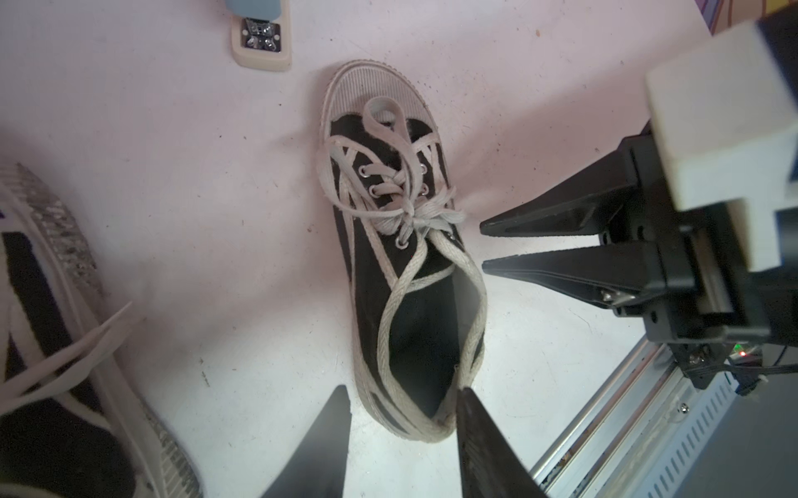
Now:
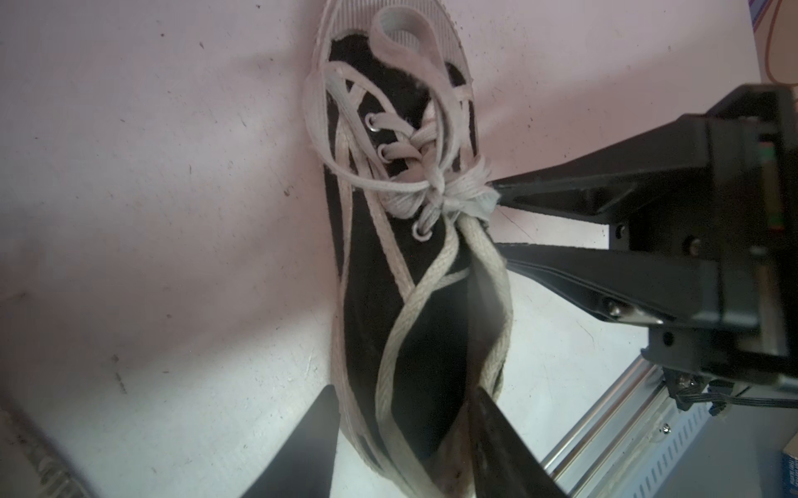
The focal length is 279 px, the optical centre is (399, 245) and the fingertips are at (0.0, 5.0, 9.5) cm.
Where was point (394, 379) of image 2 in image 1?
[389, 344]
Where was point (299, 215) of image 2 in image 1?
[319, 245]
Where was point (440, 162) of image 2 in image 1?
[409, 196]
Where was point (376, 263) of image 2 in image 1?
[372, 266]
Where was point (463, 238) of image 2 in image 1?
[432, 245]
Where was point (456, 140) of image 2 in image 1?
[417, 181]
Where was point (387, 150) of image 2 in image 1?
[376, 189]
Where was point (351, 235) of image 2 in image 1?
[355, 251]
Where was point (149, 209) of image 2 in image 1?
[217, 253]
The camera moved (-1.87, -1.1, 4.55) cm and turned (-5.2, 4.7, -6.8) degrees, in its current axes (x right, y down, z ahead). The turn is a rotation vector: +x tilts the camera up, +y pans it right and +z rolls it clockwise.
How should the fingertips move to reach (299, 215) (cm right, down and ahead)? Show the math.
Same point in image 1: (319, 245)
Lens distortion: small
Without the rotation = (319, 245) rotated by (5.2, -4.7, 6.8) degrees = (295, 208)
Parallax in y = 208 - 215 = -7 px, too small to triangulate
Depth: about 15.3 cm
Right of the camera = (x - centre x) * depth / focal length = (299 - 399) * 15.3 / 279 = -5.5 cm
Down from the camera = (y - centre y) * depth / focal length = (215 - 245) * 15.3 / 279 = -1.6 cm
Offset = (right, down, depth) - fingertips = (-5.5, -1.6, 15.3) - (0.0, 5.0, 9.5) = (-5.5, -6.6, 5.8) cm
Would closing now pinch that exact spot? no
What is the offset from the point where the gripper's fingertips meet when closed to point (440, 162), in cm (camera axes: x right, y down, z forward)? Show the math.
Same point in image 1: (409, 196)
Lens distortion: small
Without the rotation = (409, 196) rotated by (5.2, -4.7, 6.8) degrees = (393, 170)
Parallax in x = 393 - 440 = -47 px
Pixels from centre = 393 - 399 = -6 px
Depth = (focal length * move right - pixels from centre * move ahead) / parallax = (279 * (-1.87) - (-6) * 4.55) / (-47) = (-521.73 - (-27.3)) / (-47) = -494.43 / (-47) = 10.5 cm
Right of the camera: about 1.6 cm
Down from the camera: about -2.9 cm
Offset = (right, down, depth) - fingertips = (1.6, -2.9, 10.5) - (0.0, 5.0, 9.5) = (1.6, -7.9, 1.0) cm
Would closing now pinch that exact spot? no
